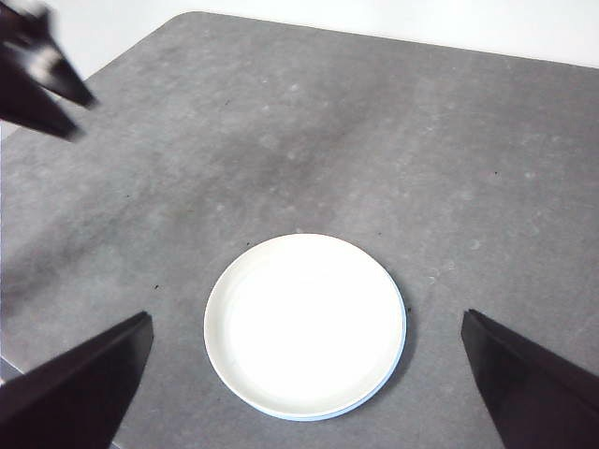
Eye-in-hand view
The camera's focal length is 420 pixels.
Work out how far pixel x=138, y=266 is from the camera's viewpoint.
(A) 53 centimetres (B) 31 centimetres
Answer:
A
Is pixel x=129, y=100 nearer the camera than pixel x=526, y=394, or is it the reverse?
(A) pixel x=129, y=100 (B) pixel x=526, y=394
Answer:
B
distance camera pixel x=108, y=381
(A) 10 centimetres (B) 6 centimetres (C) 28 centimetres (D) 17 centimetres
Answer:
A
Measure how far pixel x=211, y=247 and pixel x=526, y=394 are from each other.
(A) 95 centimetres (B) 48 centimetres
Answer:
B
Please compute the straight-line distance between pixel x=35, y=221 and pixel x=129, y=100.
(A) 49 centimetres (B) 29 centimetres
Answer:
B
